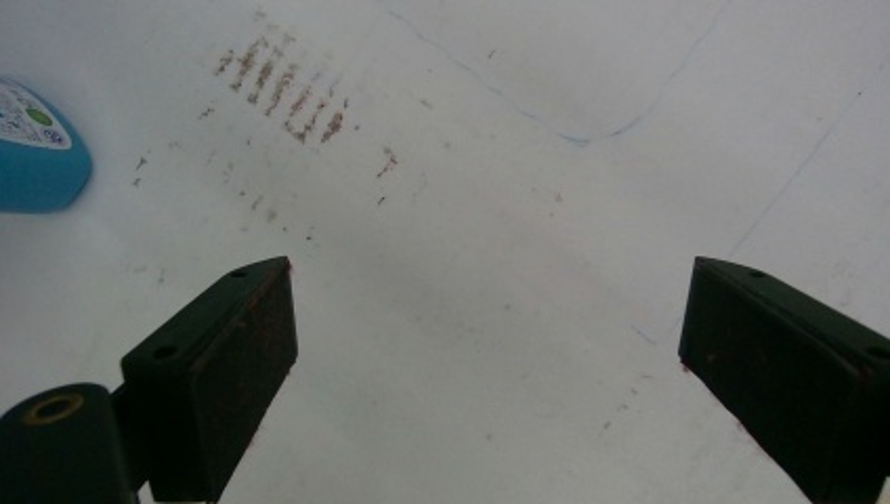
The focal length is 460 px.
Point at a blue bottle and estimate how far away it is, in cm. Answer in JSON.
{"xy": [45, 154], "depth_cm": 21.4}
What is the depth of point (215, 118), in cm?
23.8
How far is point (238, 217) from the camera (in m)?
0.237
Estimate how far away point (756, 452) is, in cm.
21.2
